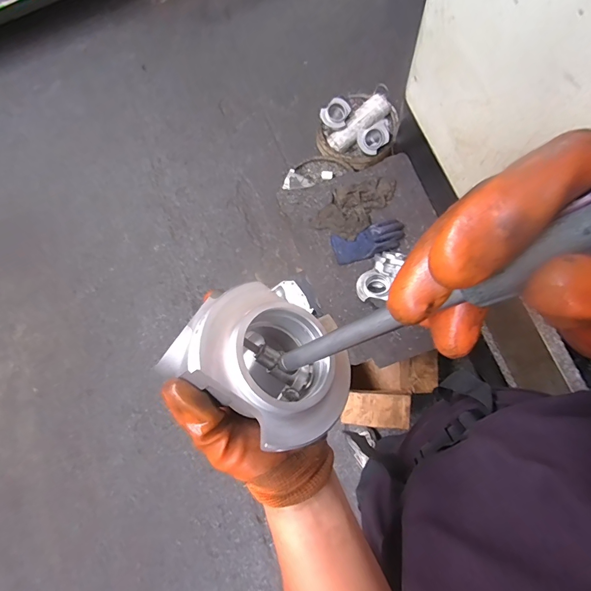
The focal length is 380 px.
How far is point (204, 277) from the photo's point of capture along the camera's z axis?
1.929 m

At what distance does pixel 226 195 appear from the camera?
2.030m

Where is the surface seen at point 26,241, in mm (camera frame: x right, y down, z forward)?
(-1547, -309, 2191)

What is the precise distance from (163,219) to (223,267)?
427mm

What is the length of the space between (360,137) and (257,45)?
142.1 centimetres

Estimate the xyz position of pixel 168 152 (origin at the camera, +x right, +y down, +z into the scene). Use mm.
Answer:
(-724, -816, 2171)

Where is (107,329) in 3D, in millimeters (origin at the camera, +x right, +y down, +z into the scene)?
(-943, 171, 1911)

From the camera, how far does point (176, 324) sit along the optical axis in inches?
72.58

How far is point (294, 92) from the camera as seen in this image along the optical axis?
7.322 feet

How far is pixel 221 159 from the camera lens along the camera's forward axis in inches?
83.77

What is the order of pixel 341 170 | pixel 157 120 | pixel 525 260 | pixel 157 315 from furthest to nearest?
pixel 157 120 > pixel 157 315 > pixel 341 170 > pixel 525 260

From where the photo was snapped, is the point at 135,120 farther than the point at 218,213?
Yes

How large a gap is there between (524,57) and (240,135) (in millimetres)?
1748

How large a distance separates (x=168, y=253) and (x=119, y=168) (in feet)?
2.247

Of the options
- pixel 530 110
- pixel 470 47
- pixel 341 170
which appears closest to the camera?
pixel 530 110

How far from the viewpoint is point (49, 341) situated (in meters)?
1.886

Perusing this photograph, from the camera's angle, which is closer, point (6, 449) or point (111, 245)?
point (6, 449)

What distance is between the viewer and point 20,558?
64.77 inches

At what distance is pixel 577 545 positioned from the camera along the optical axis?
0.790 ft

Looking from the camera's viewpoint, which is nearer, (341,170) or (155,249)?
(341,170)

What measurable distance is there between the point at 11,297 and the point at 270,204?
1.471 m

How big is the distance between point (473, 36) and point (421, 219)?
0.562 metres

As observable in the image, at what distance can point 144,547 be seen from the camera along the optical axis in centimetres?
162.8
